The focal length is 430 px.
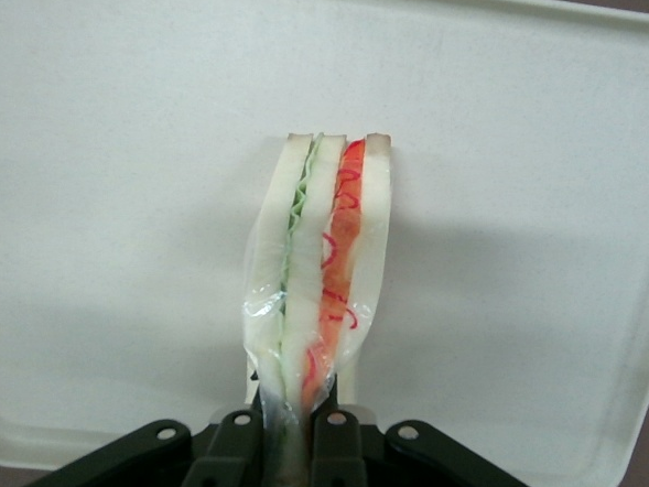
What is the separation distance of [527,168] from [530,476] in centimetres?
18.2

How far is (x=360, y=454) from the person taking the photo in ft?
0.328

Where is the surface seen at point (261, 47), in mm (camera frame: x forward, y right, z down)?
(196, -28, -89)

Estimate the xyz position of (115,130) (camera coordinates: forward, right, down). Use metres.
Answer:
(0.205, -0.099, -0.054)

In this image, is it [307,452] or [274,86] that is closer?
[307,452]

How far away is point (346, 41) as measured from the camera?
19.4 centimetres

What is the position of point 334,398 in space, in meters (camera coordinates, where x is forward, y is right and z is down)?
(0.131, 0.003, 0.048)

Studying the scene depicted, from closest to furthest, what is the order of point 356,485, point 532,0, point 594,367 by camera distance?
point 356,485 → point 532,0 → point 594,367

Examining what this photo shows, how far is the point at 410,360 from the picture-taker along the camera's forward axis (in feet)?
0.758

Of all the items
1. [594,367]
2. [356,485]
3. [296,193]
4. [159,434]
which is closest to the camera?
[356,485]

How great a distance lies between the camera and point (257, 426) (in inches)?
4.52

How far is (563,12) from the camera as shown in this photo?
0.189m

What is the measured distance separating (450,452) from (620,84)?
7.52 inches

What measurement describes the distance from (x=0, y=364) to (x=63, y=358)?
34 millimetres

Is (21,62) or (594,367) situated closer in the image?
(21,62)

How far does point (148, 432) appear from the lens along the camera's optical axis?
0.361ft

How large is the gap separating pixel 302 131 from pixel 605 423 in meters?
0.235

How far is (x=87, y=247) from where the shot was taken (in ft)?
0.718

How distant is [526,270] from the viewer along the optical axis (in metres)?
0.218

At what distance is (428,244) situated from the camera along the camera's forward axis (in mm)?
215

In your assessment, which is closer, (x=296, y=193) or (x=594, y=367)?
(x=296, y=193)

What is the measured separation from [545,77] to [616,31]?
0.035m

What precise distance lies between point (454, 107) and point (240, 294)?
141 millimetres
